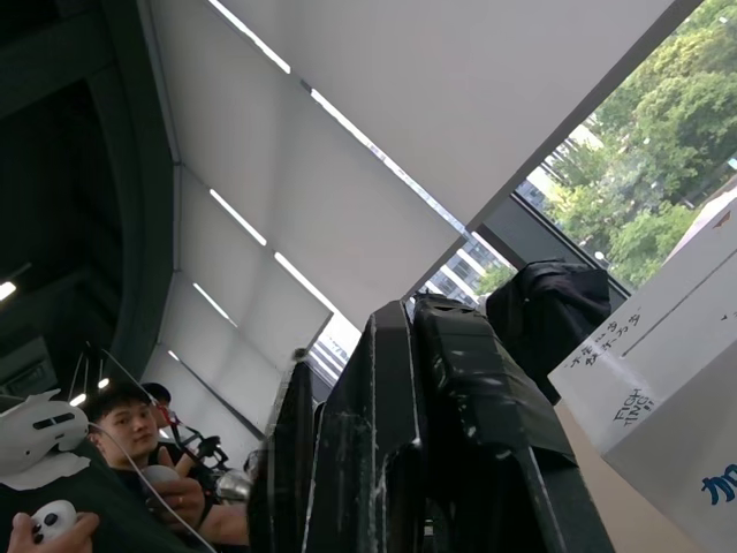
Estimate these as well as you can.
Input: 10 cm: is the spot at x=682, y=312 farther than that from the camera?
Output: yes
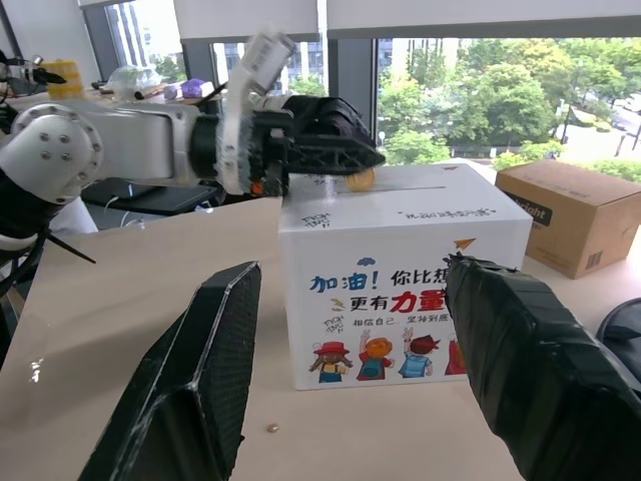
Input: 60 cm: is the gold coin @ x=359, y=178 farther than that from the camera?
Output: no
